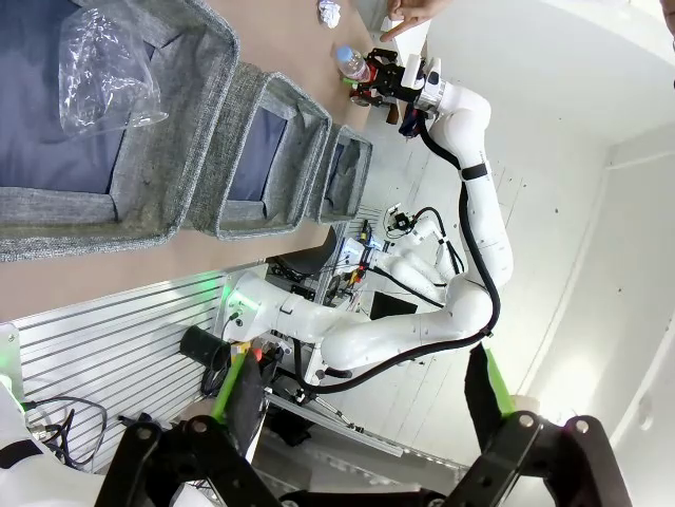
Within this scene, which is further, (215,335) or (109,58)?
(215,335)

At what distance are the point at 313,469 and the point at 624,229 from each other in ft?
11.12

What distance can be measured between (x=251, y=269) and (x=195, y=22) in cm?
80.3

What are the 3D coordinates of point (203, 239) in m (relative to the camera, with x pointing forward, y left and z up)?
(0.558, 0.211, 0.030)

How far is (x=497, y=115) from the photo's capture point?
3.48 m

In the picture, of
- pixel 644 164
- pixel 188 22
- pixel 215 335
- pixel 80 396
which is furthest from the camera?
pixel 644 164

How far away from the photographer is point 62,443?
0.47 meters

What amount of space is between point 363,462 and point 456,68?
3753 mm

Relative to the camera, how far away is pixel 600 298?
2.65 meters

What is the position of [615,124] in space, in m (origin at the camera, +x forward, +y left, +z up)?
(2.581, -2.387, 1.176)

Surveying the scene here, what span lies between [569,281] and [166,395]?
371.4cm

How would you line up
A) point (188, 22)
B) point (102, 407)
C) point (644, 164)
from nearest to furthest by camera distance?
1. point (188, 22)
2. point (102, 407)
3. point (644, 164)

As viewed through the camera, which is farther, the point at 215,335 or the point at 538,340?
the point at 538,340

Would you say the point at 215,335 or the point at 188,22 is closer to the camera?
the point at 188,22

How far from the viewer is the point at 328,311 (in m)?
1.01

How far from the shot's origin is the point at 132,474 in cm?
7.4

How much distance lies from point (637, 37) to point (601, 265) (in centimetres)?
205.0

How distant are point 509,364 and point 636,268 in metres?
1.78

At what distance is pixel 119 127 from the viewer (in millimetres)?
319

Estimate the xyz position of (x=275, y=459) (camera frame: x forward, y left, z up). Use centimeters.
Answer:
(310.0, 59.5, -181.1)

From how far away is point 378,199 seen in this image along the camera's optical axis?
12.664 feet

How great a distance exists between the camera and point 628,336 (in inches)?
80.22

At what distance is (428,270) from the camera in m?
2.19
